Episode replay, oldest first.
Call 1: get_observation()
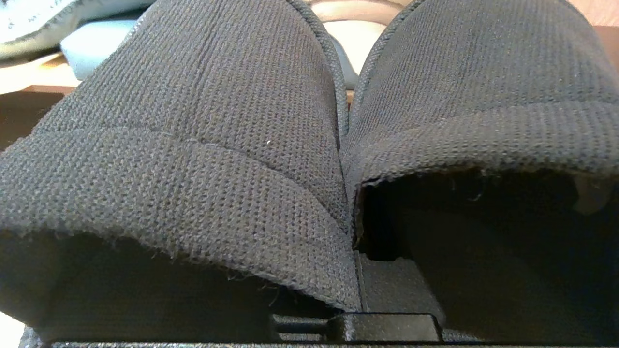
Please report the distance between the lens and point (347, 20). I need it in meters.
0.686
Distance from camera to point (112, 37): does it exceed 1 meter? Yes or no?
no
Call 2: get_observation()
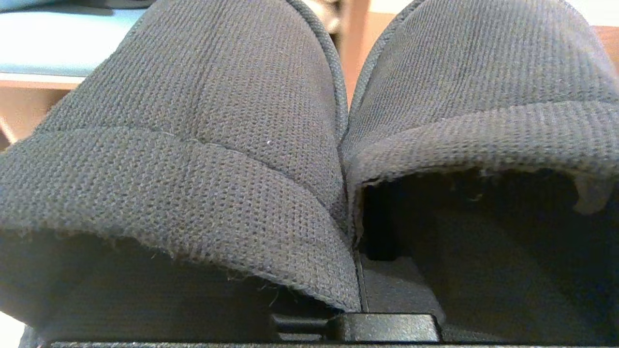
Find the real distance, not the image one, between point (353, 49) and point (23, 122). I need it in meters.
0.823
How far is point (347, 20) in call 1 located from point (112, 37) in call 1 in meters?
0.496
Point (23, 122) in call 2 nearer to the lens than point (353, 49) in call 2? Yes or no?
no
